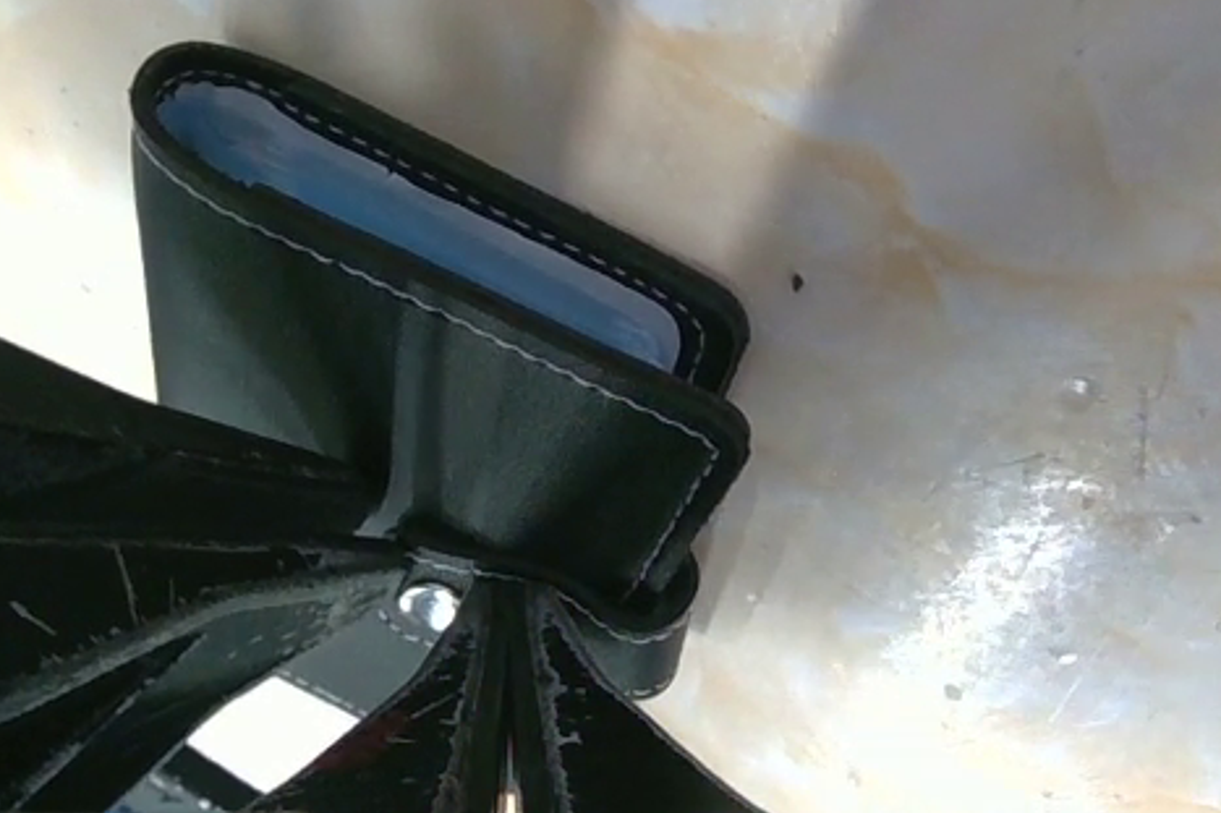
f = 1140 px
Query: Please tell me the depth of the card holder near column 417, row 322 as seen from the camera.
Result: 125 mm
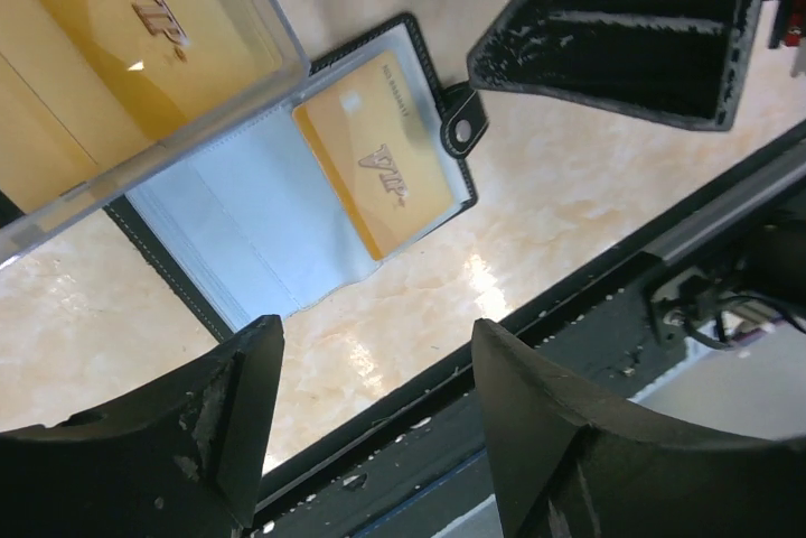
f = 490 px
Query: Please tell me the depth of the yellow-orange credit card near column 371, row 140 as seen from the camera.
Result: 223 mm
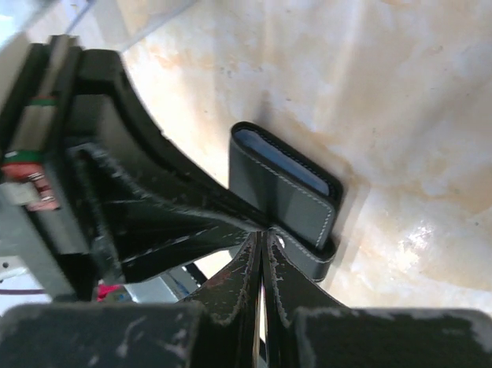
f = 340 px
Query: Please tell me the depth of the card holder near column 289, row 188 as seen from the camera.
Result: 177 mm
